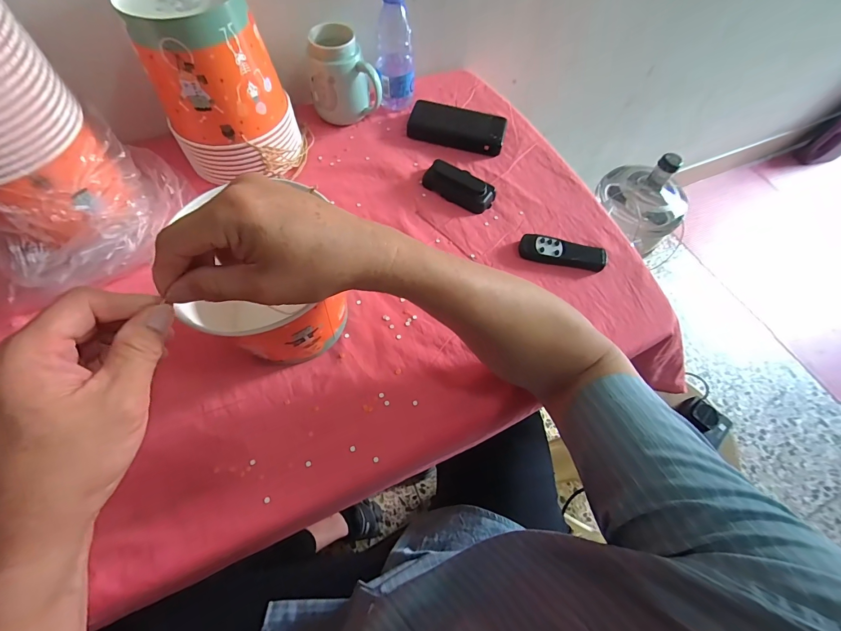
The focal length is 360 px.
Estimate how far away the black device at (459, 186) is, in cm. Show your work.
Opposite edges: (426, 170), (492, 203)
Physical size across the view: about 10.8 cm
Size in the image = sqrt((492 - 426)^2 + (203 - 170)^2) = 74 px
Distance = focal length * physical size / size in the image = 360 * 10.8 / 74 = 52.5 cm
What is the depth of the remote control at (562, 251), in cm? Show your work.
Opposite edges: (518, 244), (607, 262)
Physical size across the view: about 12.3 cm
Size in the image = sqrt((607 - 518)^2 + (262 - 244)^2) = 91 px
Distance = focal length * physical size / size in the image = 360 * 12.3 / 91 = 48.7 cm
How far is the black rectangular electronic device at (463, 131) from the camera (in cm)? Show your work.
Opposite edges: (408, 117), (503, 138)
Physical size across the view: about 15.9 cm
Size in the image = sqrt((503 - 408)^2 + (138 - 117)^2) = 97 px
Distance = focal length * physical size / size in the image = 360 * 15.9 / 97 = 59.0 cm
